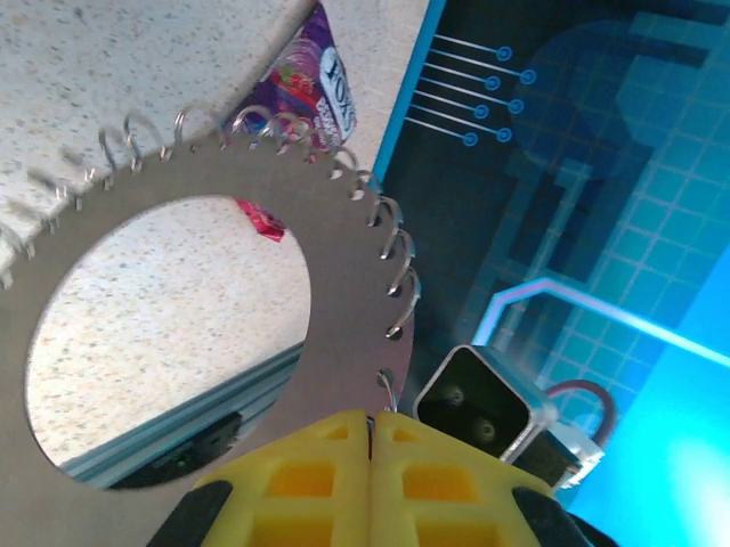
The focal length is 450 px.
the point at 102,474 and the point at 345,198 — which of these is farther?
the point at 102,474

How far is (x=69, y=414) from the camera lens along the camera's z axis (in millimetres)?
297

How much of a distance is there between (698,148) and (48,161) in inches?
23.60

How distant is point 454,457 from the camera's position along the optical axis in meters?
0.072

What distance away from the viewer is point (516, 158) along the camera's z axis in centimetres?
56.4

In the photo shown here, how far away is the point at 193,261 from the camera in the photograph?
0.344 m

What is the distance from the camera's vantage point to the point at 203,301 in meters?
0.376

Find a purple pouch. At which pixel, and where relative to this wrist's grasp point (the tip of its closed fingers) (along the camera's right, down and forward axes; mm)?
[306, 96], offset (-45, -167, 239)

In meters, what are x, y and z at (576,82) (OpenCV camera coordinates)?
(0.253, -0.228, 0.526)

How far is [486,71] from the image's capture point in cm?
56.4

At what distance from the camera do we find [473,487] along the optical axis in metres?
0.065

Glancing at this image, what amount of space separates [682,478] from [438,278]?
0.385 m

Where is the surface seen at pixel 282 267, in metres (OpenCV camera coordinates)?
(-0.087, -0.006, 0.470)

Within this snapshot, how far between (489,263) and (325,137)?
0.310 metres

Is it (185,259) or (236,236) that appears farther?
(236,236)

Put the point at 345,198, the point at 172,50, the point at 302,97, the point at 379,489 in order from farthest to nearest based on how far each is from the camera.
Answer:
1. the point at 302,97
2. the point at 172,50
3. the point at 345,198
4. the point at 379,489

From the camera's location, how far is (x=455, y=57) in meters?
0.576

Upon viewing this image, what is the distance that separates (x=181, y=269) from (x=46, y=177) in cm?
12.6
